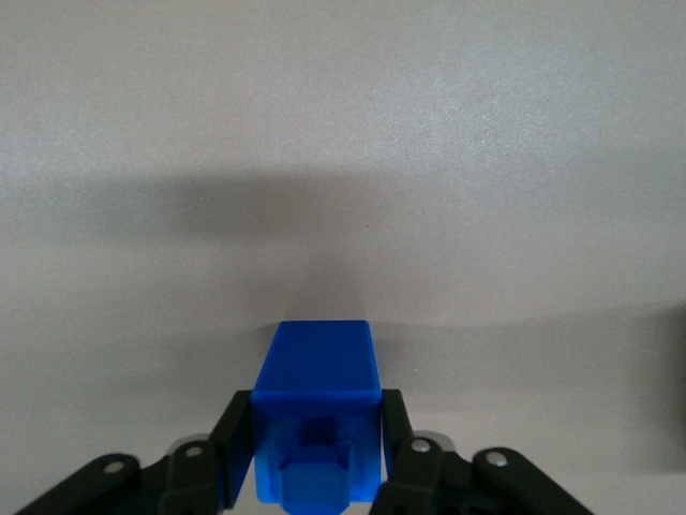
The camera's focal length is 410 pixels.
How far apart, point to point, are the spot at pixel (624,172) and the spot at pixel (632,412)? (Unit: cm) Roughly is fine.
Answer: 13
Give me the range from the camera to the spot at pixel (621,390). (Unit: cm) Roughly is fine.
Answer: 22
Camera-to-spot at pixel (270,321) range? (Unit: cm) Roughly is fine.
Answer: 21
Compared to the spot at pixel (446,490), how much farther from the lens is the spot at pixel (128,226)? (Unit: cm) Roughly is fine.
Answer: 10
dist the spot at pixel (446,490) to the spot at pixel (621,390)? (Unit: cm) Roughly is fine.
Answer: 17
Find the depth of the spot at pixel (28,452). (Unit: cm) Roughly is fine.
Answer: 22
